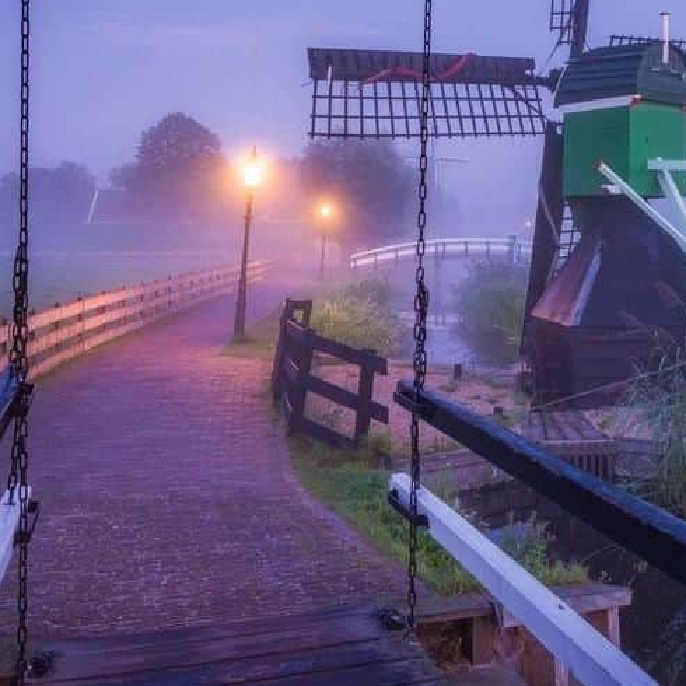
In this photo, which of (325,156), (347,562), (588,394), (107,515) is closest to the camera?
(347,562)

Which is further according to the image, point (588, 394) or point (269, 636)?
point (588, 394)

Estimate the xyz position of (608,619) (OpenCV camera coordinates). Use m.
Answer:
(1.39, 1.39, 4.60)

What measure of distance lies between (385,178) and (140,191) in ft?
97.0

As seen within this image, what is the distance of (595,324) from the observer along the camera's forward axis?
13468 mm

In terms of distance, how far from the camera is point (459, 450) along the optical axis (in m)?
10.3

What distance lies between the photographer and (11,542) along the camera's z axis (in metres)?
3.55

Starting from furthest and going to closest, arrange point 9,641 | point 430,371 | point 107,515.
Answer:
point 430,371, point 107,515, point 9,641

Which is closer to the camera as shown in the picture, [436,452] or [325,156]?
[436,452]

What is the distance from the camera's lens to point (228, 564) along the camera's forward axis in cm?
632

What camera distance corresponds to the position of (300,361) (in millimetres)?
10702

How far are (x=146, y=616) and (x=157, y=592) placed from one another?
14.5 inches

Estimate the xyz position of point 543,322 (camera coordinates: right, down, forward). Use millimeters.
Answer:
(3492, -377, 14542)

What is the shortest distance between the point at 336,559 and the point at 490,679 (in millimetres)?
2311

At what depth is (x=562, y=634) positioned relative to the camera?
2700 millimetres

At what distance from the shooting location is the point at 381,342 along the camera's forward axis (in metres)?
17.8

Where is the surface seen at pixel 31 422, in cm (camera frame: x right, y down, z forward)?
(-372, 86, 1095)

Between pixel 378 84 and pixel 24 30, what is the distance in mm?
16328

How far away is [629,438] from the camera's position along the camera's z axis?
1029cm

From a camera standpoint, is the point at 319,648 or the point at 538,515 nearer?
the point at 319,648

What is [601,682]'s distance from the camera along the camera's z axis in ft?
8.07

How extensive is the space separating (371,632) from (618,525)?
6.79 ft

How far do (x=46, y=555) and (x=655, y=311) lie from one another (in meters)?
10.3
